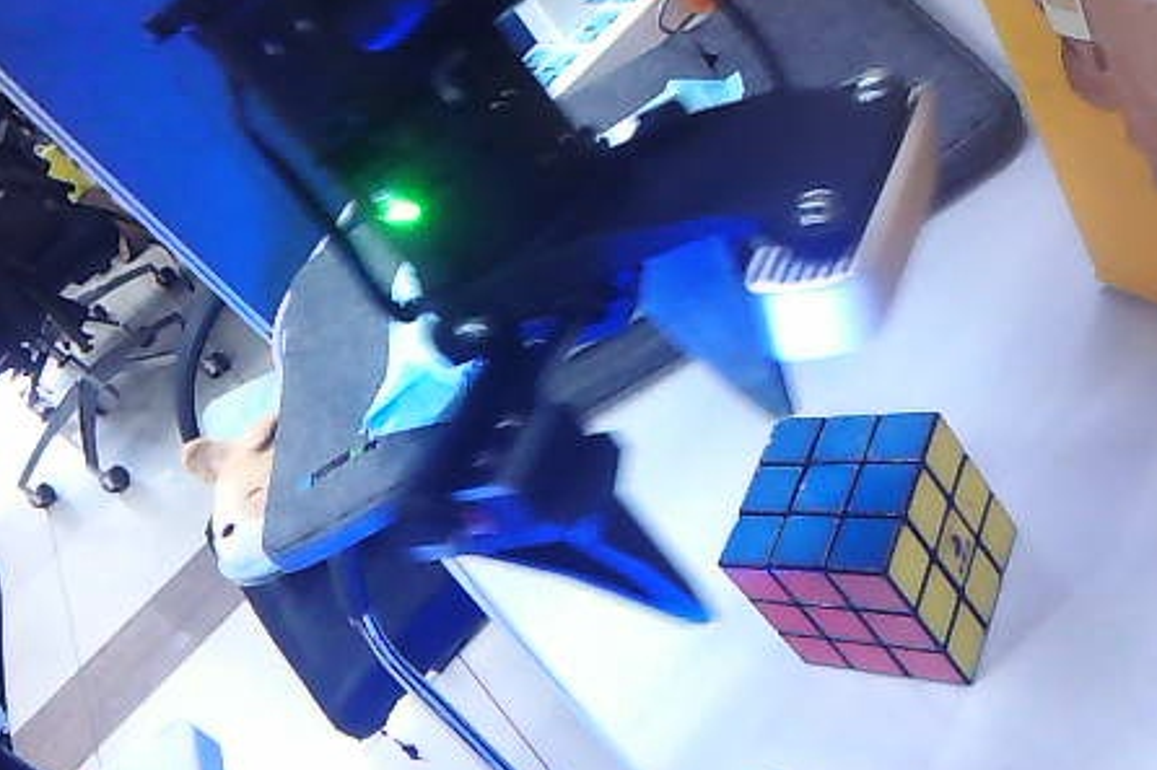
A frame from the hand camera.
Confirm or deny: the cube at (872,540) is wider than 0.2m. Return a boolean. False
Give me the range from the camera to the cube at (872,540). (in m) 0.328
